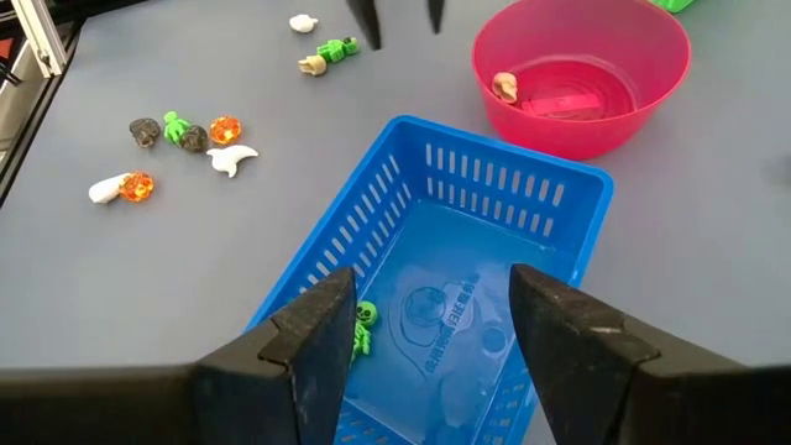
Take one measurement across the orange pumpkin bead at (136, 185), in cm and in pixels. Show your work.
Real span ≈ 2.2 cm
Edge pixels: (129, 199), (144, 173)
Span in the image = √((144 − 129)² + (199 − 173)²) = 30 px
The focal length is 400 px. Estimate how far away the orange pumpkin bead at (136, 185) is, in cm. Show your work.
Depth = focal length × real span / span in the image = 400 × 2.2 / 30 = 29.3 cm
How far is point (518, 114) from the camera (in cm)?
22.2
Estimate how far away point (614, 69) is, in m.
0.271
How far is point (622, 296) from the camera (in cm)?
20.2
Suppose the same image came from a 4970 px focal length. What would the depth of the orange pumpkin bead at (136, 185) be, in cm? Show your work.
Depth = focal length × real span / span in the image = 4970 × 2.2 / 30 = 364.5 cm
